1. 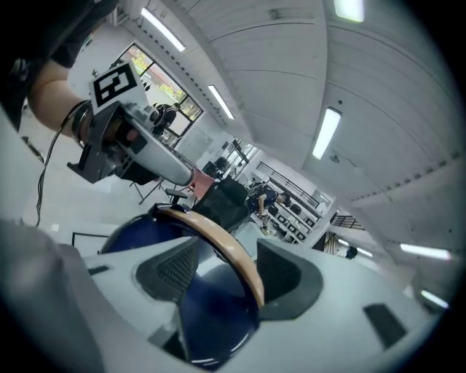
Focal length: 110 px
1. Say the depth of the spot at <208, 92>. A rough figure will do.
2.8 m
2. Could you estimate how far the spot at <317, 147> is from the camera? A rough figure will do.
1.5 m
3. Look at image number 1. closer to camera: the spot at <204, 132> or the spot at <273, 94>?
the spot at <273, 94>
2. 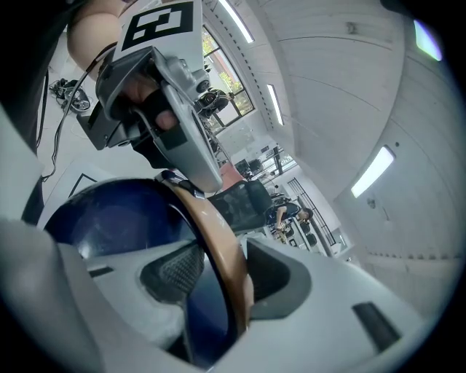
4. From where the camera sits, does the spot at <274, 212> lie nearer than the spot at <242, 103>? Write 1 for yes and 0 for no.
1
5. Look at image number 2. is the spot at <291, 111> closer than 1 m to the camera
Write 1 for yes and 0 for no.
0
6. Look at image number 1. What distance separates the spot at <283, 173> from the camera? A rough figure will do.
7.2 m
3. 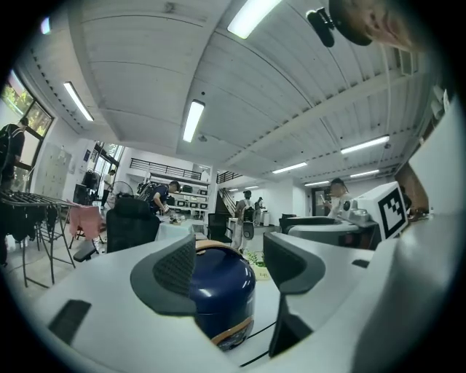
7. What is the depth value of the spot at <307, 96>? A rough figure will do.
1.3 m
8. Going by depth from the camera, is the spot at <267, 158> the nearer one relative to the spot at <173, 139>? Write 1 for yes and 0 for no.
0
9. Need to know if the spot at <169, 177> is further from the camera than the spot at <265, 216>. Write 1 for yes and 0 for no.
0
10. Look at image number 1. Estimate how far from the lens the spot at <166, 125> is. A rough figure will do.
2.0 m
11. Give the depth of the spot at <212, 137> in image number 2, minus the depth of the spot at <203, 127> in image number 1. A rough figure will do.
-2.6 m
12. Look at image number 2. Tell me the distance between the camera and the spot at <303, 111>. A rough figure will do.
1.8 m
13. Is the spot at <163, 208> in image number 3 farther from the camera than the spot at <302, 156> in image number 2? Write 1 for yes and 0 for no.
0
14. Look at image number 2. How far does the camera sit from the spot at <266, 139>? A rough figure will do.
4.6 m
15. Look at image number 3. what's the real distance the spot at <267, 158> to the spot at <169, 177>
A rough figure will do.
3.1 m
